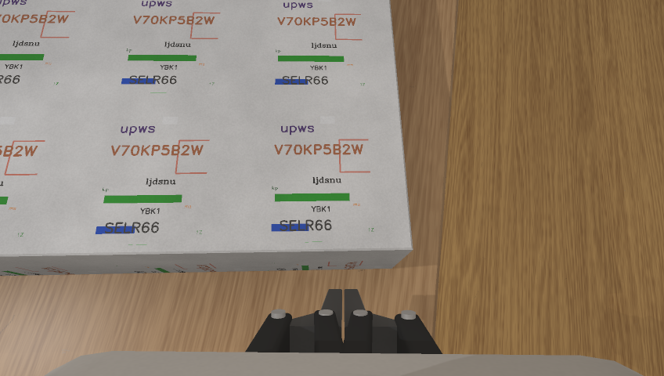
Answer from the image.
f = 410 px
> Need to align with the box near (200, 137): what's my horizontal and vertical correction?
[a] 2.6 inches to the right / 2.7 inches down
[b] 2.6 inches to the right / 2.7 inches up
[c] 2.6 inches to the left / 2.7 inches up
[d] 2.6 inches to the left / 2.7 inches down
c
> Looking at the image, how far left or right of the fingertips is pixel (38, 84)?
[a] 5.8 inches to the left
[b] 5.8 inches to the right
a
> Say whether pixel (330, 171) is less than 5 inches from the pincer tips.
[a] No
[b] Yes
b
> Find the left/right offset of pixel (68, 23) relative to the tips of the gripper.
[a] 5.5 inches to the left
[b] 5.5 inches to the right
a
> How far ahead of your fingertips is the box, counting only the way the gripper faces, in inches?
1.0 inches.
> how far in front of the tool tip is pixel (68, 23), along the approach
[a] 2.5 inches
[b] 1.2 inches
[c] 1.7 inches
c
